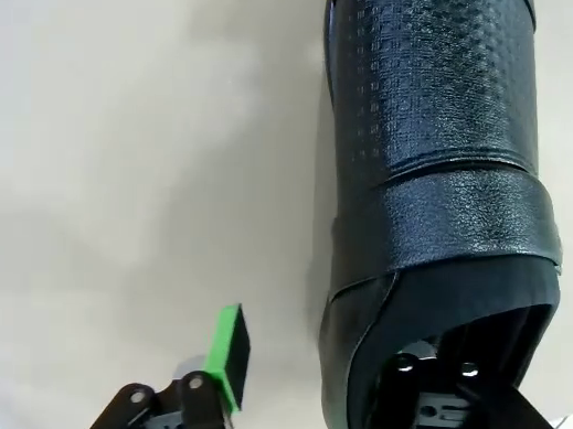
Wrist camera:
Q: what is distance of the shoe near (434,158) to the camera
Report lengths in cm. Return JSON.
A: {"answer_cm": 9.7}
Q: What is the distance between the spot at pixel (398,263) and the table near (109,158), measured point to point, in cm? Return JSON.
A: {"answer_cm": 12.5}
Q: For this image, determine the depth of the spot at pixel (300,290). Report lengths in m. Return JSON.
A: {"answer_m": 0.190}
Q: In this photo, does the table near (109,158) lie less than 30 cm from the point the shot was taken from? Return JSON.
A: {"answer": true}
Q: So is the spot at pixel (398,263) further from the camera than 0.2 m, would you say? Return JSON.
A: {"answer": false}
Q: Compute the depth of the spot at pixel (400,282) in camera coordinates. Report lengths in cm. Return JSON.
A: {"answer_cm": 9.2}
